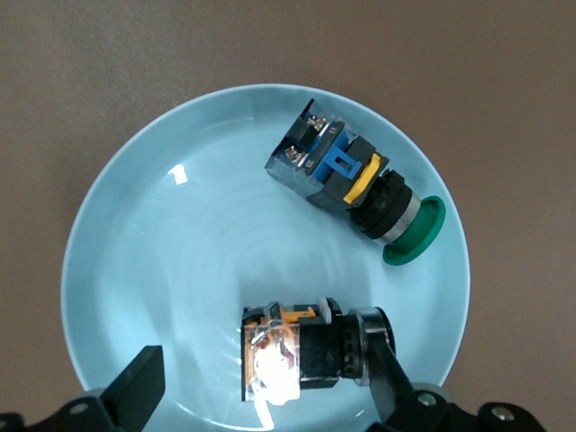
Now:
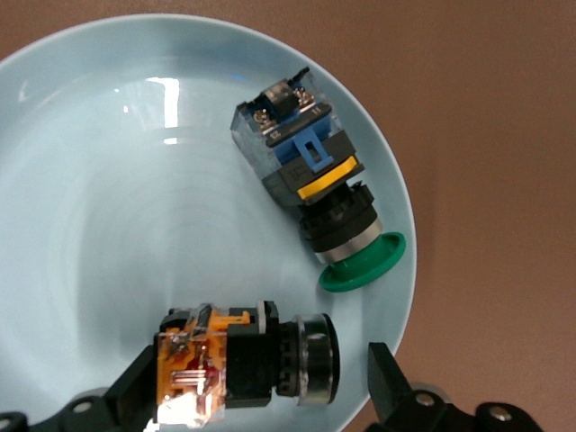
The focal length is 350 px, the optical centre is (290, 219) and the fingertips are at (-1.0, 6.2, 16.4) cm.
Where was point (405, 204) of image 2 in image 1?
[431, 171]
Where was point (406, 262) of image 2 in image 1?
[450, 218]
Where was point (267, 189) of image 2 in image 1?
[313, 203]
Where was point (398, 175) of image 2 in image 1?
[415, 149]
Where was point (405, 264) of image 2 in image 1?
[449, 219]
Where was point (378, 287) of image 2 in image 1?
[434, 245]
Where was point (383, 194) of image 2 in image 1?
[410, 169]
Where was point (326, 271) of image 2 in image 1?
[385, 249]
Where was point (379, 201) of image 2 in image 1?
[408, 176]
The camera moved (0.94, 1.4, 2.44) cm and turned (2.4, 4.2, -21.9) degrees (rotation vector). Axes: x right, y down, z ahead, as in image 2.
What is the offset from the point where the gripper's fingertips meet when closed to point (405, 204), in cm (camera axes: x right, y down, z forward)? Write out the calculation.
Same point in image 1: (431, 171)
Lens distortion: small
With the camera's turn undone = (431, 171) rotated by (-2.4, -4.2, 21.9) degrees = (407, 236)
Disparity in y = 236 − 204 = 32 px
Pixels from centre = 236 − 219 = 17 px
Depth = (focal length × move down − pixels from centre × move ahead) / disparity = (350 × 1.4 − 17 × 2.44) / 32 = (490 − 41.48) / 32 = 448.52 / 32 = 14.0 cm
Right of the camera = (x − centre x) × depth / focal length = (405 − 290) × 14.0 / 350 = 4.6 cm
Down from the camera = (y − centre y) × depth / focal length = (204 − 219) × 14.0 / 350 = -0.6 cm
From the fingertips = (right, down, depth) − fingertips = (4.6, -0.6, 14.0) − (-1.0, 6.2, 16.4) = (5.6, -6.8, -2.4) cm
Between the fingers? no
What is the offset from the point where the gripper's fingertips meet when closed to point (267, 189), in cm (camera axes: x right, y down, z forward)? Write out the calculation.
Same point in image 1: (313, 203)
Lens distortion: small
With the camera's turn undone = (313, 203) rotated by (-2.4, -4.2, 21.9) degrees = (289, 222)
Disparity in y = 222 − 189 = 33 px
Pixels from centre = 222 − 219 = 3 px
Depth = (focal length × move down − pixels from centre × move ahead) / disparity = (350 × 1.4 − 3 × 2.44) / 33 = (490 − 7.32) / 33 = 482.68 / 33 = 14.6 cm
Right of the camera = (x − centre x) × depth / focal length = (267 − 290) × 14.6 / 350 = -1.0 cm
Down from the camera = (y − centre y) × depth / focal length = (189 − 219) × 14.6 / 350 = -1.3 cm
From the fingertips = (right, down, depth) − fingertips = (-1.0, -1.3, 14.6) − (-1.0, 6.2, 16.4) = (0.0, -7.5, -1.8) cm
Between the fingers? no
